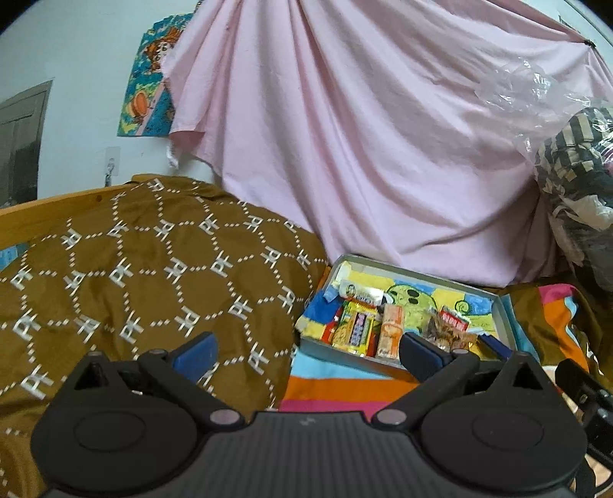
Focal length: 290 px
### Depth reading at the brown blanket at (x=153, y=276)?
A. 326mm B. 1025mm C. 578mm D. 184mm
A

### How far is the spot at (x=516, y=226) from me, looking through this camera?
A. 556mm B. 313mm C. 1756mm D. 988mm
A

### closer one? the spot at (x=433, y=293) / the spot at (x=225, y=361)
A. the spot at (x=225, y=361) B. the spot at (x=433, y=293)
A

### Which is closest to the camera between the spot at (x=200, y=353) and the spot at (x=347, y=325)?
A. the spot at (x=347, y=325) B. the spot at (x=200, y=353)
B

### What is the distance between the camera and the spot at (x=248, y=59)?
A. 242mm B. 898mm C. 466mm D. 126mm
C

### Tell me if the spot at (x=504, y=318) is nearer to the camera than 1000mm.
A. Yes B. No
A

